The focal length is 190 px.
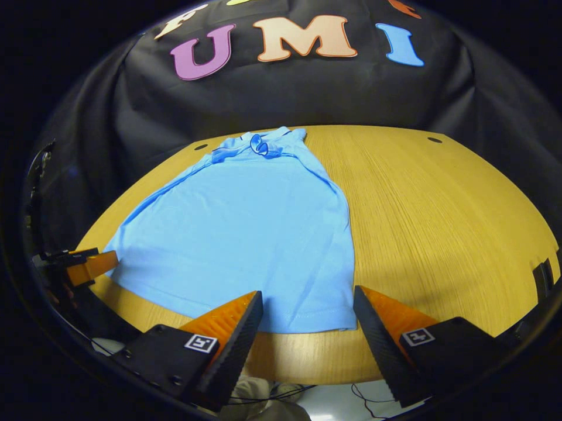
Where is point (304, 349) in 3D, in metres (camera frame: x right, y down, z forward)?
(0.014, 0.123, 0.108)

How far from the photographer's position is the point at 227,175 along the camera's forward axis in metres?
0.368

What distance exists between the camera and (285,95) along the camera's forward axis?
0.583m

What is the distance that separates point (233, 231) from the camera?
0.750 ft

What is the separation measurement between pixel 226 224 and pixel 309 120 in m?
0.604

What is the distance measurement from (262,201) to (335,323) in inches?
8.03

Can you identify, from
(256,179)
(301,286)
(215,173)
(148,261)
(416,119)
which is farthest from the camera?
(416,119)

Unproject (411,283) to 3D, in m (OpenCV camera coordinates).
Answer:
(0.118, 0.077, 0.131)

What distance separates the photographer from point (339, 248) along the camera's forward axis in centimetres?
18.2

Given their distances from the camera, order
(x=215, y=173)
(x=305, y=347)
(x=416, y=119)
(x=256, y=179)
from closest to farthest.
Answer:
(x=305, y=347)
(x=256, y=179)
(x=215, y=173)
(x=416, y=119)

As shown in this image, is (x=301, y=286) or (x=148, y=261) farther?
(x=148, y=261)

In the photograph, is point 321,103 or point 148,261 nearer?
point 148,261

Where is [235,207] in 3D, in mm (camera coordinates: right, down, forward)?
(-67, -6, 272)

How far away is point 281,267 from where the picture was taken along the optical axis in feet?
0.580

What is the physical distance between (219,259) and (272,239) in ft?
0.215

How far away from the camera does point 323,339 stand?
0.112 meters

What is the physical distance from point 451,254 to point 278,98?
73.2 cm

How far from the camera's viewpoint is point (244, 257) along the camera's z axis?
0.194 meters

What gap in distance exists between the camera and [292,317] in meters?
0.133

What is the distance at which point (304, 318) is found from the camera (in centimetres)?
13.1

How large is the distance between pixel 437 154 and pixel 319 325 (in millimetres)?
526

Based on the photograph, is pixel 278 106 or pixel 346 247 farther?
pixel 278 106

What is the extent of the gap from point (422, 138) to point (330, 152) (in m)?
0.395
